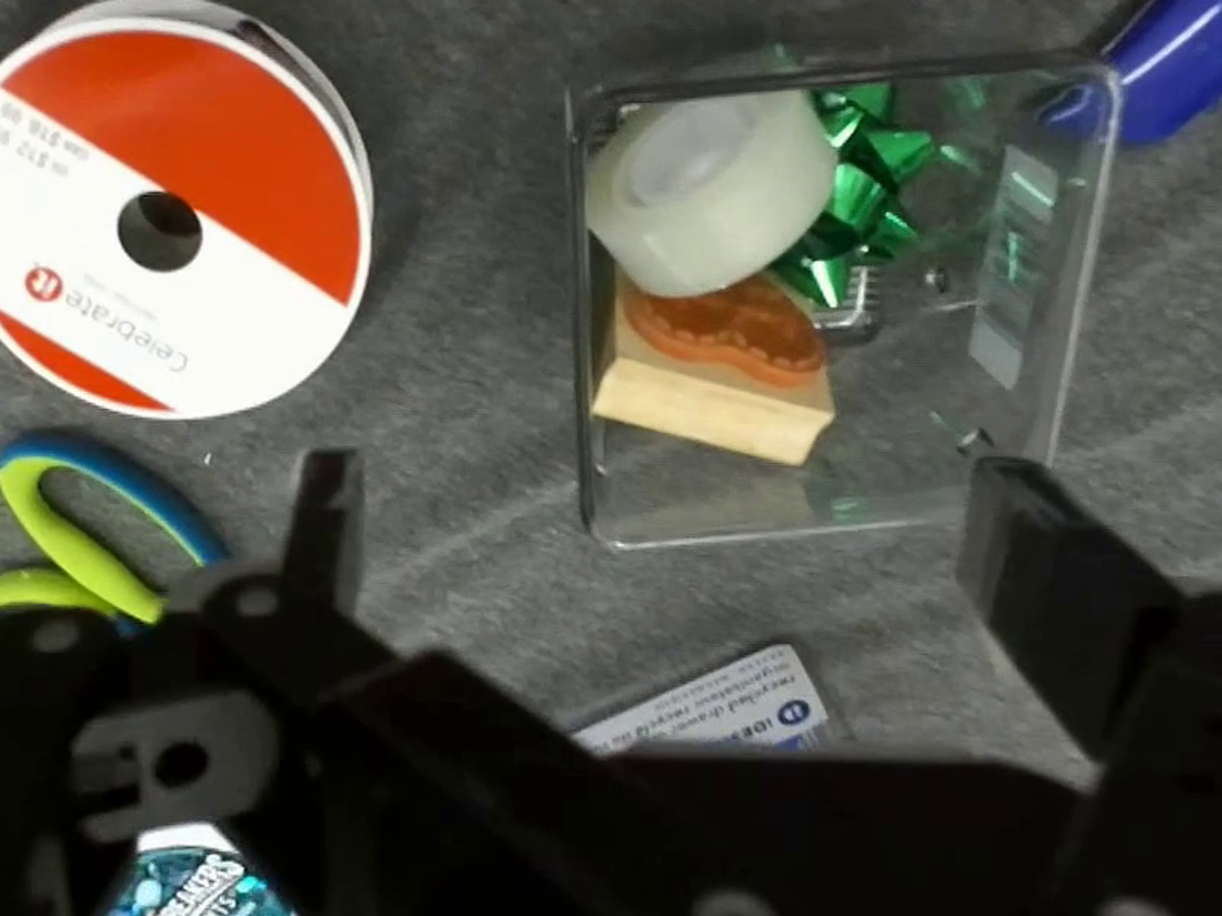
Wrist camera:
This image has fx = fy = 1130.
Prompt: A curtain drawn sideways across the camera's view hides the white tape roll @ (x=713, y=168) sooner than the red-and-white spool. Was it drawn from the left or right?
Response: Right.

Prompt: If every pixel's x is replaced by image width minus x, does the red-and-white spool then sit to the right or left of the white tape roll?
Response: Right.

